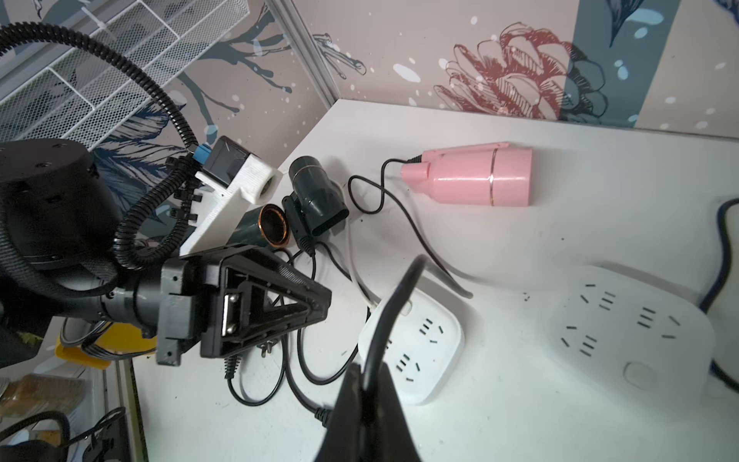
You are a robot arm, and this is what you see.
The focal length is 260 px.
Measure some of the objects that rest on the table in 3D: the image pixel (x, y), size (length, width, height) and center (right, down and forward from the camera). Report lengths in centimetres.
- pink hair dryer: [498, 174]; [14.9, 6.4, 6.7]; [12.8, -5.9, 34.6] cm

